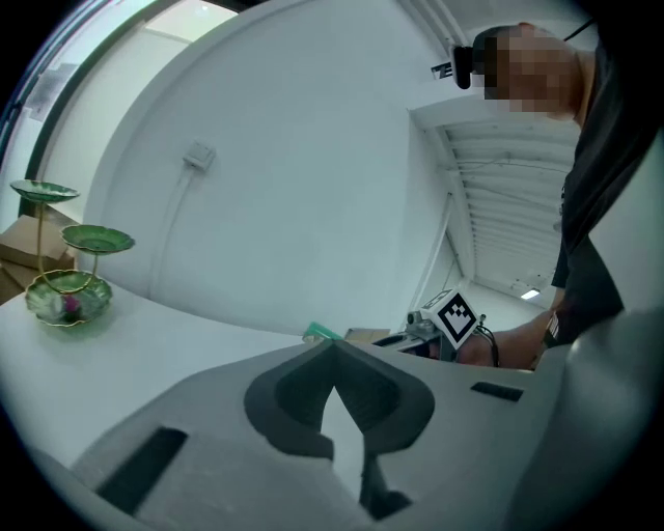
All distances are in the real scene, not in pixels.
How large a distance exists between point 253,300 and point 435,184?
1.781 metres

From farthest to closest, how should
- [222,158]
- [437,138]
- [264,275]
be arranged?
[437,138] → [264,275] → [222,158]

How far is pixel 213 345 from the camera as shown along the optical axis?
0.349 m

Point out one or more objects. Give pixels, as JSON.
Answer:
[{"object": "green tiered dish stand", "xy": [68, 280]}]

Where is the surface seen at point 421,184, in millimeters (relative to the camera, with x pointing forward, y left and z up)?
(1131, -767, 670)

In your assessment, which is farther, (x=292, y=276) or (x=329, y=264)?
(x=329, y=264)

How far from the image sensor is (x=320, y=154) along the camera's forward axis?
2.001 feet

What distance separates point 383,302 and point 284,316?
811mm

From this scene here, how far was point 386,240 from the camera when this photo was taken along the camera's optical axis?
1.020 m

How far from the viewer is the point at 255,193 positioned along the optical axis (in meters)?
0.521

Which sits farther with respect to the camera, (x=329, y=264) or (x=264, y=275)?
(x=329, y=264)

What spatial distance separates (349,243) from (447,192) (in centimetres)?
164.5

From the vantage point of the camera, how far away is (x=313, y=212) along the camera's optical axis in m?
0.675

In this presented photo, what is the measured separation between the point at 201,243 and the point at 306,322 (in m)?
0.620

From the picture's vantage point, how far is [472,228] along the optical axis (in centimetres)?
215.4

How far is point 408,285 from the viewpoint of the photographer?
141.1 centimetres

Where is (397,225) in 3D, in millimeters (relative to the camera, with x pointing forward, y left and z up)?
(1057, -481, 271)

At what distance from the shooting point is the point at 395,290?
50.44 inches
